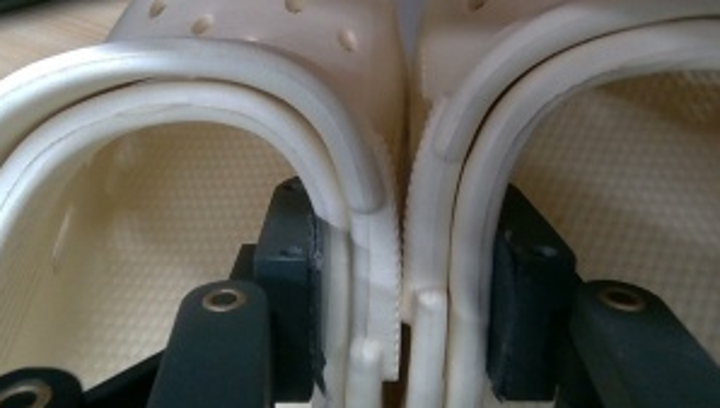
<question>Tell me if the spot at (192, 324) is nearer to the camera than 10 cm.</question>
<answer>yes</answer>
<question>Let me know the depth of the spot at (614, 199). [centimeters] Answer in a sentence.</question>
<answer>The spot at (614, 199) sits 13.6 cm from the camera.</answer>
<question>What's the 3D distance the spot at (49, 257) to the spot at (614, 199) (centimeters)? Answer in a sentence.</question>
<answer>The direct distance between the spot at (49, 257) and the spot at (614, 199) works out to 14.3 cm.</answer>
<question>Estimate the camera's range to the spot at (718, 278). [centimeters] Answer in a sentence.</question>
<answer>The estimated depth of the spot at (718, 278) from the camera is 12.4 cm.</answer>
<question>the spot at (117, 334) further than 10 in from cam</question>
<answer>no</answer>
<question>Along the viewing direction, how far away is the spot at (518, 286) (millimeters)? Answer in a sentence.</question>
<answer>The z-distance from the camera to the spot at (518, 286) is 77 mm.</answer>
